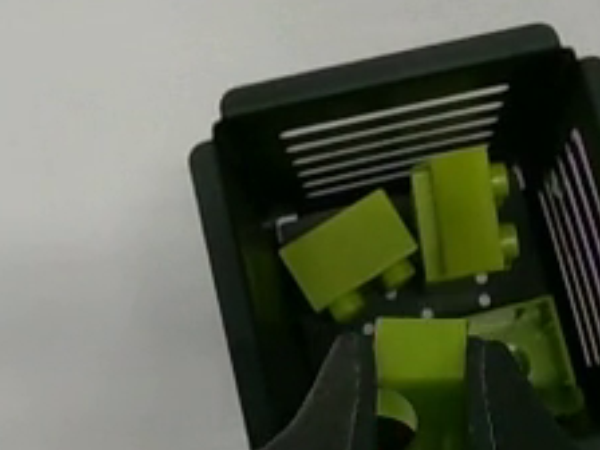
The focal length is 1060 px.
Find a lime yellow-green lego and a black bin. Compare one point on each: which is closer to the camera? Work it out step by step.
Lime yellow-green lego: pixel (357, 247), depth ≈ 26.9 cm
Black bin: pixel (304, 143), depth ≈ 22.7 cm
Depths: 22.7 < 26.9
Closer to the camera: black bin
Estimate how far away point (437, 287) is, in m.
0.29
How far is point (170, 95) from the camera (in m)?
0.31
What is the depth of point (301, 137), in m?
0.22
